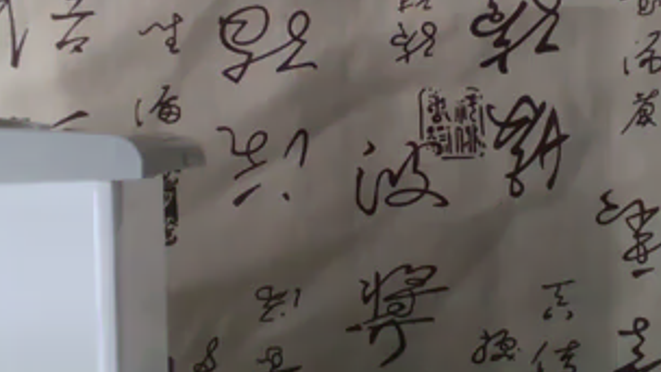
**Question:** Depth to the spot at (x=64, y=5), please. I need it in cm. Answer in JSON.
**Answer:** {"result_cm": 42.2}

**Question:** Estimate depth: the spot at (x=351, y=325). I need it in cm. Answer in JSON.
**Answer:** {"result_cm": 42.5}

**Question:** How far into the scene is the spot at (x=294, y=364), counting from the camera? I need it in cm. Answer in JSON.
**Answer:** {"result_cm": 42.7}

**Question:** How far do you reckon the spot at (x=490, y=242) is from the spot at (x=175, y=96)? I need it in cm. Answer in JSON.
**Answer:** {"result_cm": 14.8}

